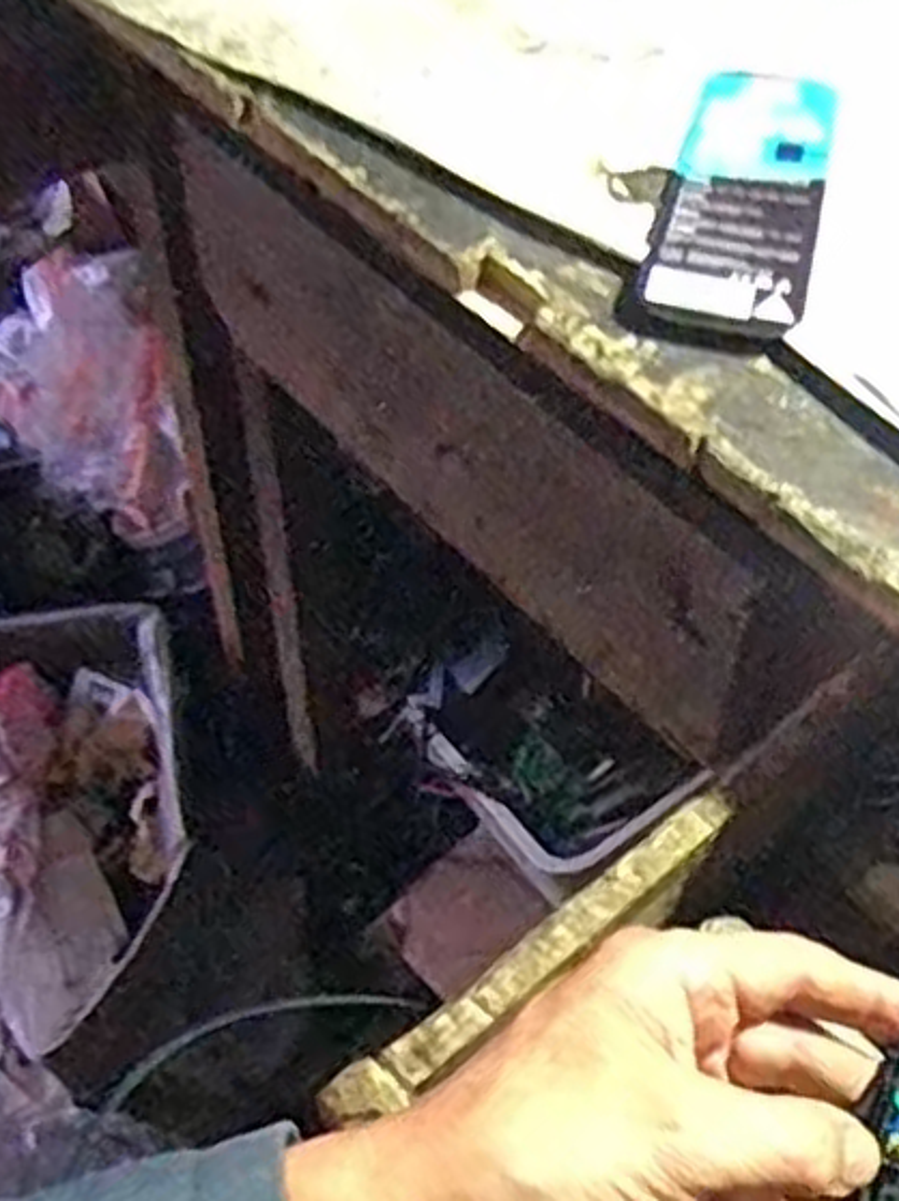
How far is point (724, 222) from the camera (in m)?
0.493
